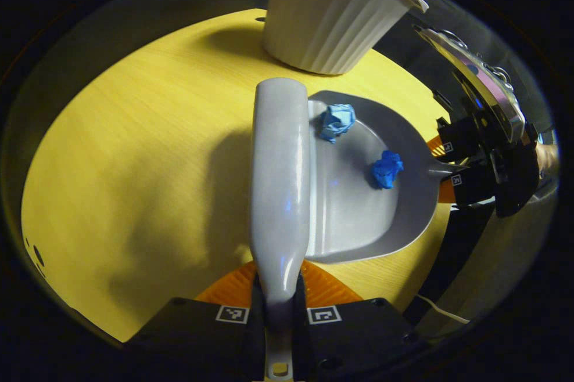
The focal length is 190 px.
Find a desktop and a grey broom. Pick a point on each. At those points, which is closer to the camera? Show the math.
Desktop: pixel (141, 150), depth ≈ 17.4 cm
Grey broom: pixel (280, 179), depth ≈ 9.8 cm
Depths: 9.8 < 17.4
Closer: grey broom
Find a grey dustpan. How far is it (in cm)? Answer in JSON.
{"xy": [356, 219], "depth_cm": 19.9}
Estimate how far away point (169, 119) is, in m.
0.190
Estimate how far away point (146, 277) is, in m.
0.136
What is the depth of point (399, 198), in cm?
21.4
